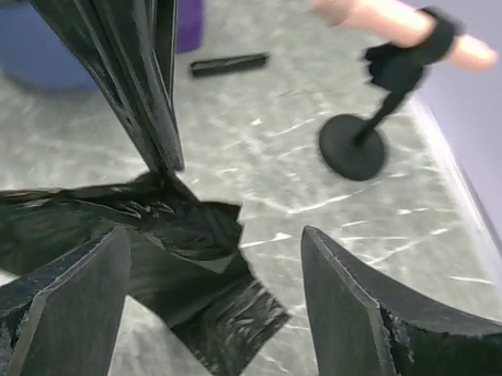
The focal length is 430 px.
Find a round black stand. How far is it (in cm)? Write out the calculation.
Pixel: (358, 162)
Endpoints: (326, 122), (378, 173)
Apparent size = √((378 - 326)² + (173 - 122)²) = 73 px
True size ≈ 10.7 cm
Depth = focal length · true size / apparent size = 430 · 10.7 / 73 = 63.0 cm
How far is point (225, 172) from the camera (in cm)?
59.8
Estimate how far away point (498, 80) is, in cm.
60.8
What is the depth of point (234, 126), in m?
0.63
